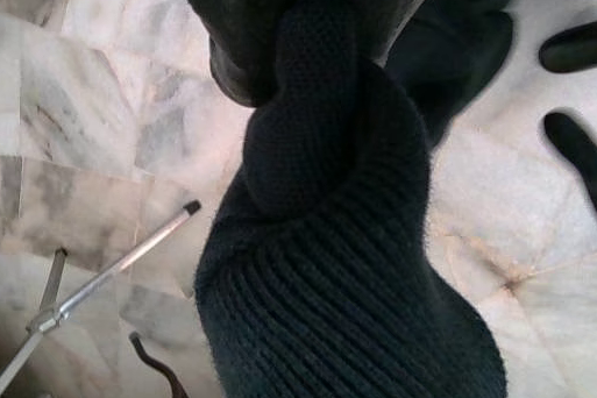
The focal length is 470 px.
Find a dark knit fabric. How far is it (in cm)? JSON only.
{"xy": [325, 305], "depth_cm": 5.4}
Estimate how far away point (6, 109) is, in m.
1.063
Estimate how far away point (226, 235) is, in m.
0.063
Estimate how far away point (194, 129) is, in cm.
95.0
